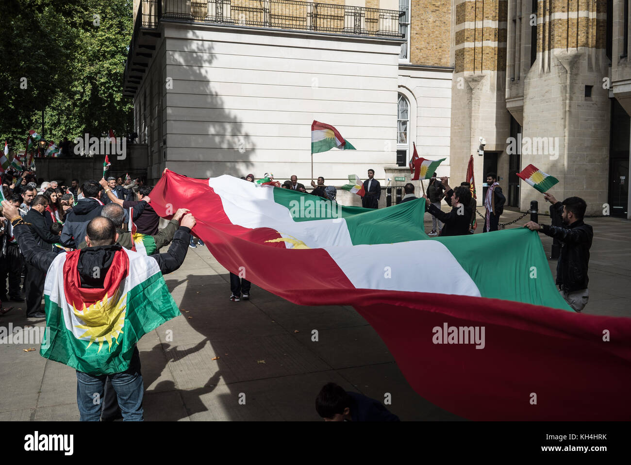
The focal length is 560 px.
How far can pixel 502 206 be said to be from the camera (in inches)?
539

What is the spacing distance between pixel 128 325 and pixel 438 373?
7.51 ft

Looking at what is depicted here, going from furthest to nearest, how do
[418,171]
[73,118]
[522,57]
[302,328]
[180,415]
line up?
[73,118]
[522,57]
[418,171]
[302,328]
[180,415]

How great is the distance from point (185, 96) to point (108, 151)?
9471 mm

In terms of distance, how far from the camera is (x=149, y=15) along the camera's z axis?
23.4m

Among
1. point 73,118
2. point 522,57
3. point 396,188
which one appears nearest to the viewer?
point 396,188

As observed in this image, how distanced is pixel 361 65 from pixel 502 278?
21.0 metres

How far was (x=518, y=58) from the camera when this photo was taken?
27.3 meters

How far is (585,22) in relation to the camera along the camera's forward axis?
2327cm

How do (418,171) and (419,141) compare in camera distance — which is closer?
(418,171)

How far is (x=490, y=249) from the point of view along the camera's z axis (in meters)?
5.95

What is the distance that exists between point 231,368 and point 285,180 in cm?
1825

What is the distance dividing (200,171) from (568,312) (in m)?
20.6

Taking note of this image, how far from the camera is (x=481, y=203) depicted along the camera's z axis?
1179 inches

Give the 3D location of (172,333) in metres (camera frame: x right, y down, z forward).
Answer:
(-2.05, 1.44, 7.96)

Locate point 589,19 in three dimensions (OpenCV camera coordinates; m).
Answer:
(11.44, -8.87, 23.22)

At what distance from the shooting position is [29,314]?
882 centimetres

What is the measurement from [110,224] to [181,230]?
707 millimetres

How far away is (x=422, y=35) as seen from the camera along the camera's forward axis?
2991 cm

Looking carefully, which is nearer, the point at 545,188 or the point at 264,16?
the point at 545,188

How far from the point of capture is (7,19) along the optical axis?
17828mm

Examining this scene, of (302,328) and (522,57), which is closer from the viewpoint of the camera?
(302,328)

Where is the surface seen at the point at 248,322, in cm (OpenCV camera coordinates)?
(-103, 137, 850)
